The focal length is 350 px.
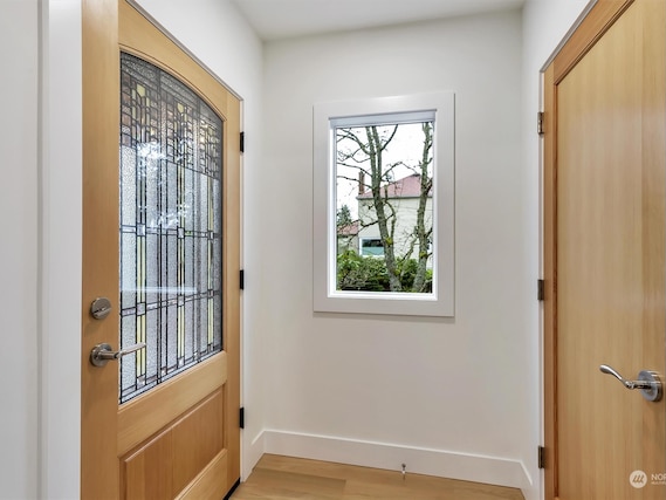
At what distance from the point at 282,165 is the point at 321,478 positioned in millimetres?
1727

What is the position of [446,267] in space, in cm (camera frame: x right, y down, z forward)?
(60, 9, 186)

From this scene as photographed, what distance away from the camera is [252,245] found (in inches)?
76.6

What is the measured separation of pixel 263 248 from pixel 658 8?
1.82 metres

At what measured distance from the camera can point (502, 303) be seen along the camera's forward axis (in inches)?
71.0

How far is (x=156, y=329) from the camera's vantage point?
51.0 inches

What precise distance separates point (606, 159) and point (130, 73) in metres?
1.53

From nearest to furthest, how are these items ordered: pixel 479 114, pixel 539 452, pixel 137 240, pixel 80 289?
pixel 80 289 → pixel 137 240 → pixel 539 452 → pixel 479 114

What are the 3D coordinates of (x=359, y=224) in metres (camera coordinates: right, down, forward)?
(0.16, -0.15, 2.08)

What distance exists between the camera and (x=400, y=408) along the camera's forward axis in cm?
193

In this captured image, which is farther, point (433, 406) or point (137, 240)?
point (433, 406)

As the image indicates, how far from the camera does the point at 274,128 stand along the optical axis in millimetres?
2082

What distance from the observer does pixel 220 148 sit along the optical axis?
1692mm

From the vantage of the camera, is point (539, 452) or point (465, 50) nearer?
point (539, 452)

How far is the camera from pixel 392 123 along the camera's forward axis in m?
2.01

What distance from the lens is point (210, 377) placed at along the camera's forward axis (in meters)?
1.60

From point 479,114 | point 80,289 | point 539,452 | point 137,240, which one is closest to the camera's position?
point 80,289

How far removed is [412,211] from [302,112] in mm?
850

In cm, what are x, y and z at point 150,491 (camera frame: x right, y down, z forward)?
(-63, 83, 123)

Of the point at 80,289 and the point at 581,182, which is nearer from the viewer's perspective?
the point at 80,289

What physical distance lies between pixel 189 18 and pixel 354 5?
82 cm

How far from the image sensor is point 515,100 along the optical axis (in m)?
1.78

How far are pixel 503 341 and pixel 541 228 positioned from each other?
630mm
